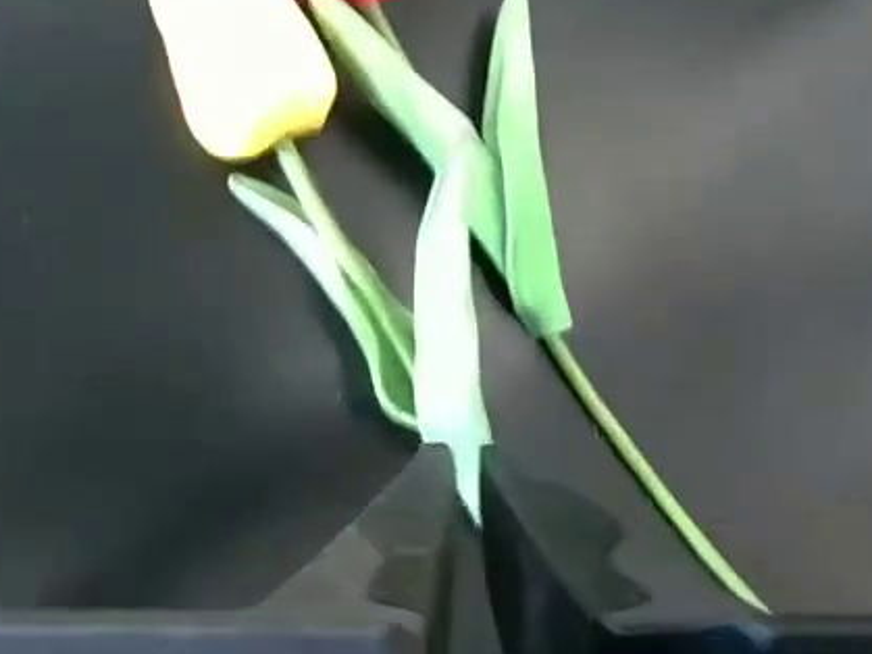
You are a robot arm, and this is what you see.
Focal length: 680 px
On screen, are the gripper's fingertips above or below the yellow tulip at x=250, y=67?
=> Below.
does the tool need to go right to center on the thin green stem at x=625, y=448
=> Yes.
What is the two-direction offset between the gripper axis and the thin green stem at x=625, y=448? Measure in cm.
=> Right 5.6 cm, then down 4.2 cm.
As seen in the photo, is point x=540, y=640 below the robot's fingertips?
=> Yes.
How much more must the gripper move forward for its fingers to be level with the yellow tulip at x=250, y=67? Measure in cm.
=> 6.3 cm.
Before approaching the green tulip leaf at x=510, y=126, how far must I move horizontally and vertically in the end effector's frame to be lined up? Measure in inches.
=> Right 0.7 in, then up 2.0 in.
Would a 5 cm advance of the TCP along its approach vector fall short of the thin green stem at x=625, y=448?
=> Yes.
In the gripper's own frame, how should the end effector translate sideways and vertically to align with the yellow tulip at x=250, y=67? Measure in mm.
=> Left 45 mm, then up 64 mm.
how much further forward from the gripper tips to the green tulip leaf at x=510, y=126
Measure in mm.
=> 98 mm.
